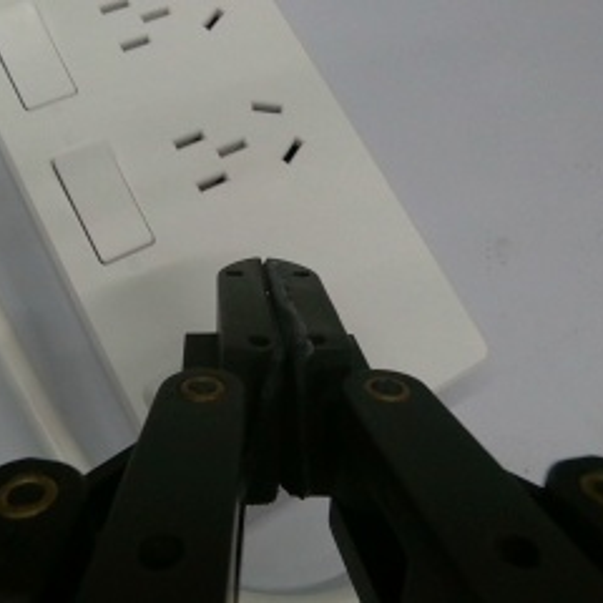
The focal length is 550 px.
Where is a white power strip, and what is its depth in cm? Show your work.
Pixel: (192, 162)
Edges: (55, 260), (342, 116)
Size in pixels = sqrt((342 - 55)^2 + (260 - 116)^2) = 321 px
Actual size: about 8.4 cm
Distance from the camera = focal length * actual size / size in pixels = 550 * 8.4 / 321 = 14.4 cm
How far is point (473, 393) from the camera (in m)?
0.158
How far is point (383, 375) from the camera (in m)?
0.077
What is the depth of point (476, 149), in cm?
18.2
